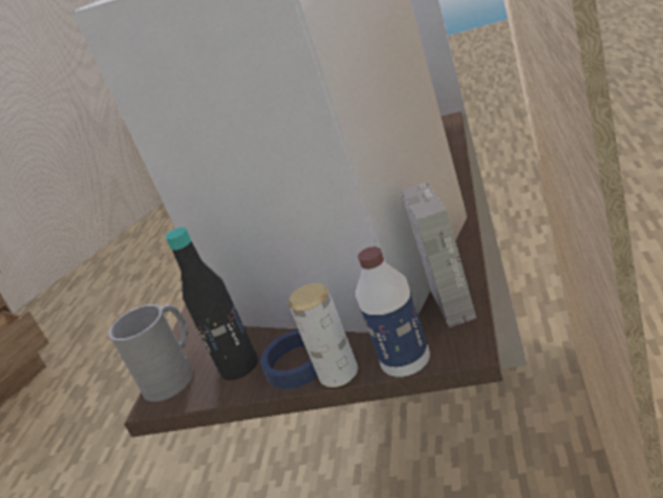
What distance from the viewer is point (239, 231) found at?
956mm

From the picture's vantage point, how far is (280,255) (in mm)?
949

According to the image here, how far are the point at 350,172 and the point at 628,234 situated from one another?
0.317m

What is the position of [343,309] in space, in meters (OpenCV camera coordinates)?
(0.016, 0.084, 0.958)

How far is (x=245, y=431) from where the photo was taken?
2.086 meters

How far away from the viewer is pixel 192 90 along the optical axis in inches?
33.19

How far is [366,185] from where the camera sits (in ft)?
2.740

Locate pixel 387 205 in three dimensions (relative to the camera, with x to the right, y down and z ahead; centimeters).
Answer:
(7.4, -5.8, 88.6)

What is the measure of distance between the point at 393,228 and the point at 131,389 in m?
1.837

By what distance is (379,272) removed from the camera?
0.810 meters

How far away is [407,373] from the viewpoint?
86.2cm

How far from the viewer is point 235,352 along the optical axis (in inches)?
37.33

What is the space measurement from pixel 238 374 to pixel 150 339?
13.2 cm

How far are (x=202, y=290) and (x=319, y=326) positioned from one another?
174mm

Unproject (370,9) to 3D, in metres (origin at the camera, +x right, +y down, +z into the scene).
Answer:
(0.050, -0.314, 0.855)

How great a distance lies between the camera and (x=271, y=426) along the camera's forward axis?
207.1 cm

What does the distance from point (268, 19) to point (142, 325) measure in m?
0.503
